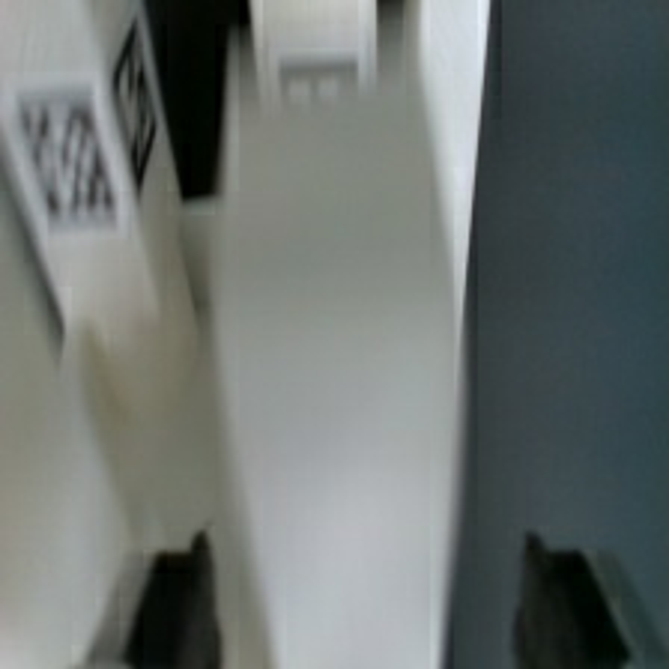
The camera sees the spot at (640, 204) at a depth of 7.2 inches.
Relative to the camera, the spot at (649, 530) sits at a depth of 8.6 inches.
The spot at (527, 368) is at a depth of 7.8 inches.
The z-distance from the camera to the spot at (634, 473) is 8.3 inches.
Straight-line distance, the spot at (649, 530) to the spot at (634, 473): 0.8 inches.
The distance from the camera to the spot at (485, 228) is 7.2 inches.
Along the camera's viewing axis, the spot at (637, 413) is 8.0 inches out.
